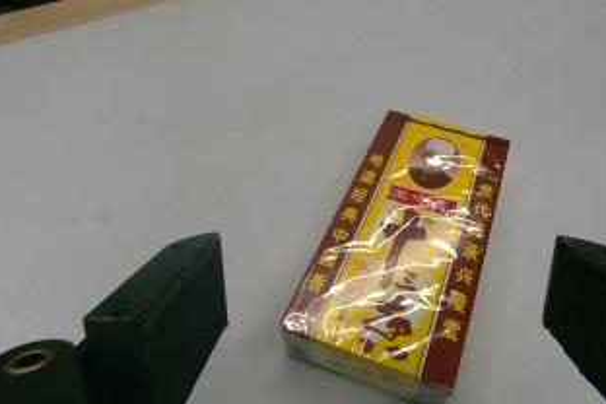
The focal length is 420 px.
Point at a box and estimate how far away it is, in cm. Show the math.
Location: (399, 259)
Edge pixels: (322, 236), (479, 276)
Apparent size = √((479 - 322)² + (276 - 236)²) = 162 px
True size ≈ 5.8 cm
Distance from the camera = focal length × true size / apparent size = 420 × 5.8 / 162 = 15.0 cm
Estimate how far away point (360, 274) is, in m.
0.15
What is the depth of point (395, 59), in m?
0.27
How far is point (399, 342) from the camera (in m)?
0.13
